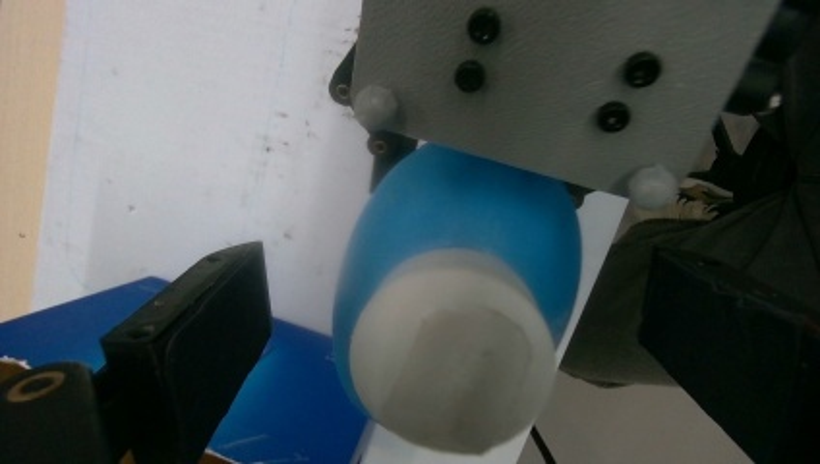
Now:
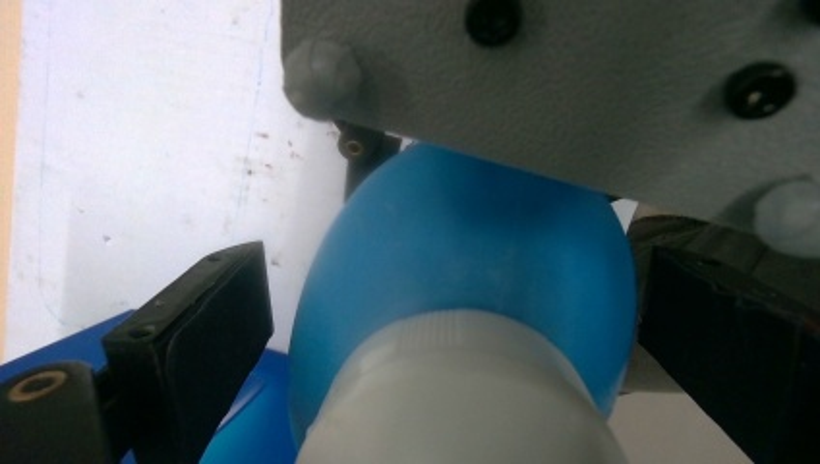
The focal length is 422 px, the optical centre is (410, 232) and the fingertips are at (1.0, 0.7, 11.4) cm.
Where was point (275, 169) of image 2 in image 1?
[292, 147]
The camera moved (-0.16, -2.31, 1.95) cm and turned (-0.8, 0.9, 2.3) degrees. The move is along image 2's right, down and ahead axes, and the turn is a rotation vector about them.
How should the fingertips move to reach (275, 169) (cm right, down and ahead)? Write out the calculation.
Match in image 1: (292, 147)
Lens distortion: small
With the camera's turn undone = (292, 147) rotated by (0.8, -0.9, -2.3) degrees = (281, 145)
Shift in y = 145 - 169 = -24 px
Pixels from centre = 145 - 232 = -87 px
Depth = (focal length × move down - pixels from centre × move ahead) / shift = (422 × (-2.31) - (-87) × 1.95) / (-24) = (-974.82 - (-169.65)) / (-24) = -805.17 / (-24) = 33.5 cm
Right of the camera = (x - centre x) × depth / focal length = (275 - 410) × 33.5 / 422 = -10.7 cm
Down from the camera = (y - centre y) × depth / focal length = (169 - 232) × 33.5 / 422 = -5.0 cm
From the fingertips = (right, down, depth) - fingertips = (-10.7, -5.0, 33.5) - (1.0, 0.7, 11.4) = (-11.7, -5.7, 22.1) cm
Between the fingers? no
